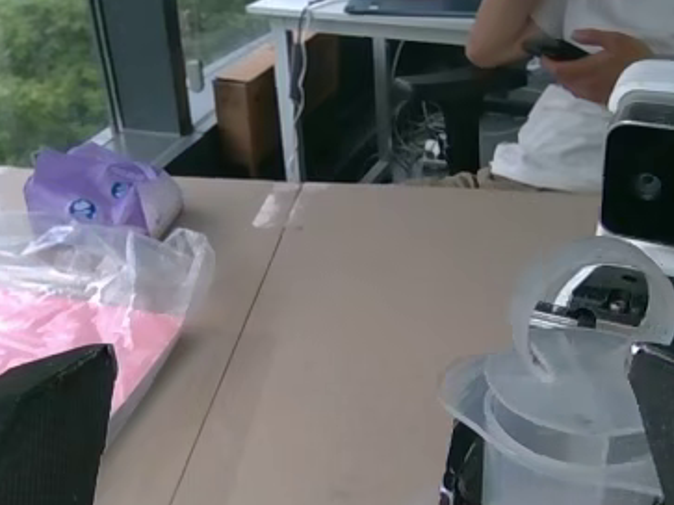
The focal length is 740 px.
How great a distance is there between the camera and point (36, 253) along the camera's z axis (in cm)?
56.8

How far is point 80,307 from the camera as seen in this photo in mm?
526

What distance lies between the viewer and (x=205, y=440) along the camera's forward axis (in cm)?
43.3

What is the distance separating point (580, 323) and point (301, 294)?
0.388m

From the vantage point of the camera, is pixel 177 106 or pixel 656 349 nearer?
pixel 656 349

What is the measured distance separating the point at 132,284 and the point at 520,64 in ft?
3.072

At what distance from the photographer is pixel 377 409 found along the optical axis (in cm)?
45.8

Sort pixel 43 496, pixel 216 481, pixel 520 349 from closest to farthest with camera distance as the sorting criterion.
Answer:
pixel 43 496
pixel 520 349
pixel 216 481

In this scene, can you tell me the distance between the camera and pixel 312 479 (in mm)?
408

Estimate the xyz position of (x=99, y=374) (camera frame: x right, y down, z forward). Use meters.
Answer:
(-0.030, 0.015, 0.090)

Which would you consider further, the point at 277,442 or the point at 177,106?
the point at 177,106

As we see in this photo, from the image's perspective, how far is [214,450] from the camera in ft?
1.401

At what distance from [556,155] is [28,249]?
0.719 meters

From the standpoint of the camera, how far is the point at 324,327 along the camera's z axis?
0.531 meters

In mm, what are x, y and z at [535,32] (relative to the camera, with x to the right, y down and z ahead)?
(320, -353, 1232)

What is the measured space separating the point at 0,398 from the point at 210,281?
0.491 m

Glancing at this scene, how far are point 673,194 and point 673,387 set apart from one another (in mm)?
119

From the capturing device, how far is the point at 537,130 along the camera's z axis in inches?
42.34

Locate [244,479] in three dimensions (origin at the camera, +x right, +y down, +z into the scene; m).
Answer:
(-0.053, 0.130, 0.407)

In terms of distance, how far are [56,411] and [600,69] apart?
3.314ft

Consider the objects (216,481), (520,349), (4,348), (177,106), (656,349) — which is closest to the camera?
(656,349)

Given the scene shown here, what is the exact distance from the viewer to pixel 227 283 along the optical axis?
57.8 centimetres

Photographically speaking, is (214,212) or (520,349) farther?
(214,212)
